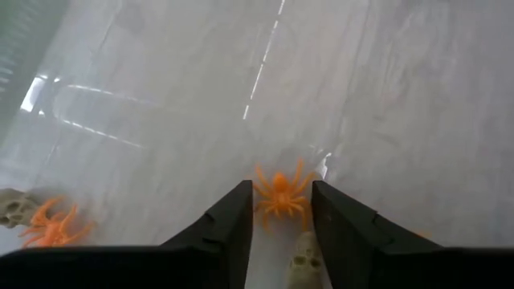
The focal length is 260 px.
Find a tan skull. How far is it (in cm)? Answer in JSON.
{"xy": [18, 207], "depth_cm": 11.7}
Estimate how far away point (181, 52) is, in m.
0.13
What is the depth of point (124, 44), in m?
0.13
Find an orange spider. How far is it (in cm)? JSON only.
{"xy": [283, 201], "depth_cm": 10.7}
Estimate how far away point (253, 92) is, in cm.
12.0
